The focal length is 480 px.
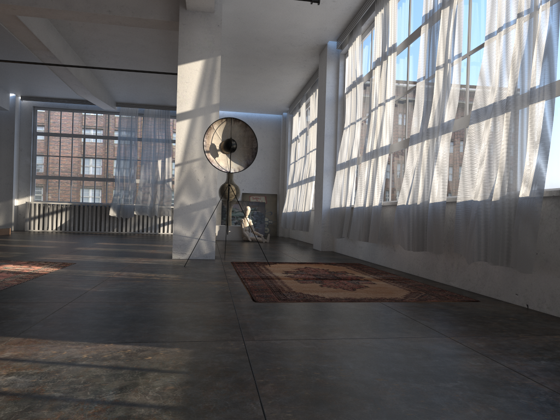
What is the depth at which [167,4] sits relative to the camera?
22.5 ft

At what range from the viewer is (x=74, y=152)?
1478cm

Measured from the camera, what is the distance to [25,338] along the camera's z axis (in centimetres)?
234

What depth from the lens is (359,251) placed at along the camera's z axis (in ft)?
25.2

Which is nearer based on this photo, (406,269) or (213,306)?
(213,306)

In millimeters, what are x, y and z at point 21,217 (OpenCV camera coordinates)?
(-8393, -96, 14567)

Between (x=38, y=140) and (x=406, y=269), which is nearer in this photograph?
(x=406, y=269)

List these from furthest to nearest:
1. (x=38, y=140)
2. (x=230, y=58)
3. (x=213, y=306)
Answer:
(x=38, y=140) > (x=230, y=58) > (x=213, y=306)

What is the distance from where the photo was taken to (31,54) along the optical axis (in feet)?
34.3

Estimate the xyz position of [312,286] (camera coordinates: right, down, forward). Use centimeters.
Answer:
(11, 60, 440)

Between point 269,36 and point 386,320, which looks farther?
point 269,36

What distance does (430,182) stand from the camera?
4974 mm

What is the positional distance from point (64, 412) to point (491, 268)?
3.50 m

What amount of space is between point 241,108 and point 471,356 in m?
13.6

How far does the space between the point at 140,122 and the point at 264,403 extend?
14.8 meters

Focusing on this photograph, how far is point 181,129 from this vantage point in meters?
6.75

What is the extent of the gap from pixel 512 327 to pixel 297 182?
10232 millimetres

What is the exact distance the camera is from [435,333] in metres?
2.69

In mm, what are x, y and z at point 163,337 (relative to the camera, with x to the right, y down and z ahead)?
(-690, 588, 2433)

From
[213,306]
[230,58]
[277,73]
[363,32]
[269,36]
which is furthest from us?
[277,73]

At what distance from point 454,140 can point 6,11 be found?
20.6 feet

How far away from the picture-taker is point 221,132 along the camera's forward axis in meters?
6.43

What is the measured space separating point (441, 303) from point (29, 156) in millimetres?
14500
